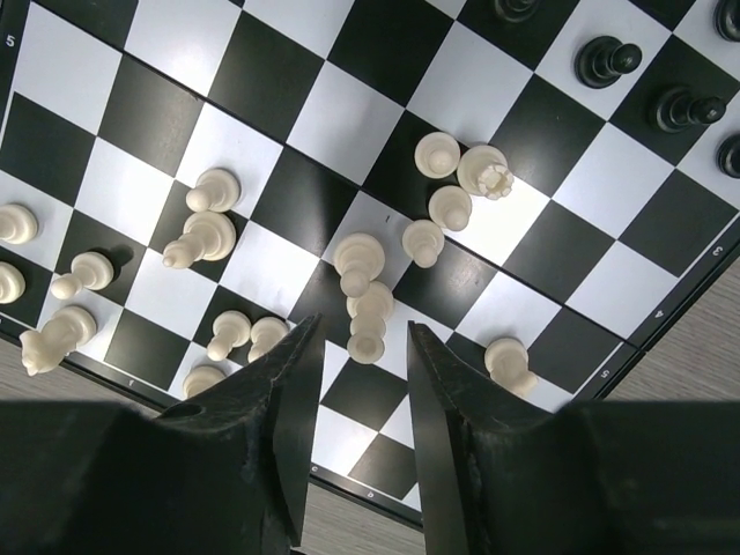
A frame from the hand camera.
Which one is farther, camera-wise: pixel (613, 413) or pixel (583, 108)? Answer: Pixel (583, 108)
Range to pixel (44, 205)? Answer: ~17.6 cm
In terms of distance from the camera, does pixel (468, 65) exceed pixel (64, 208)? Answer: No
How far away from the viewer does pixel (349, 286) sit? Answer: ~14.7 cm
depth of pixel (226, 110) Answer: ~16.0 cm
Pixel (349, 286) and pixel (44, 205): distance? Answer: ~12.9 cm
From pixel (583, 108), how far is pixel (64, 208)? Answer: ~19.8 cm
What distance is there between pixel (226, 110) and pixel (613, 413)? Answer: ~16.0 cm
